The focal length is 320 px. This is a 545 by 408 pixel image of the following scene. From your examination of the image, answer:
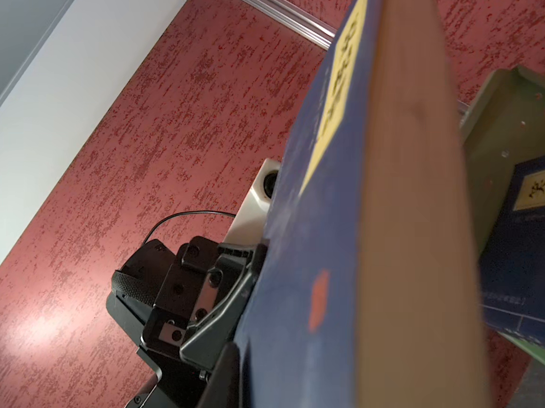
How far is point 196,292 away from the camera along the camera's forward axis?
20.3 centimetres

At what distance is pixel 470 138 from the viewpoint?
292 mm

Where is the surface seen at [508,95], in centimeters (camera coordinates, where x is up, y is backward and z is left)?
(9.4, -29.3, -21.5)

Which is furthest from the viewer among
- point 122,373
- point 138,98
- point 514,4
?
point 138,98

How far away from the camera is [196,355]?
0.559 ft

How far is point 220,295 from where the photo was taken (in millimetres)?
189

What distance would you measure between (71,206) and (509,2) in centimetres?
84.9

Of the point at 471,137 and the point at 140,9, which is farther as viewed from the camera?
the point at 140,9

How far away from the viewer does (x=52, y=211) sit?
0.692 m

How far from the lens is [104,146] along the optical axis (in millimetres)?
700

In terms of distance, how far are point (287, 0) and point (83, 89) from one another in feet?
1.688

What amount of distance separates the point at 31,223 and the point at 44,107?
26.1 centimetres

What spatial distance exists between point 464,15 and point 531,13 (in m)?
0.081

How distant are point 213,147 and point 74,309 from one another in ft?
1.431

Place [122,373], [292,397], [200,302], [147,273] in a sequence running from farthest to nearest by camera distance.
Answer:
[122,373] > [147,273] > [200,302] > [292,397]

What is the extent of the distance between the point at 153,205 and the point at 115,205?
3.43 inches

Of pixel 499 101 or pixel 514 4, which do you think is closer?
pixel 499 101

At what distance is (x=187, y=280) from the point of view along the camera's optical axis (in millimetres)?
204

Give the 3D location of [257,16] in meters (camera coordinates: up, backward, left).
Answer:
(0.410, -0.711, 0.035)

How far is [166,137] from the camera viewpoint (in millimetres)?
694

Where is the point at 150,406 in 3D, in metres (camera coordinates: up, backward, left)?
(-0.148, -0.255, 0.096)

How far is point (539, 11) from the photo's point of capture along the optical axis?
402 millimetres
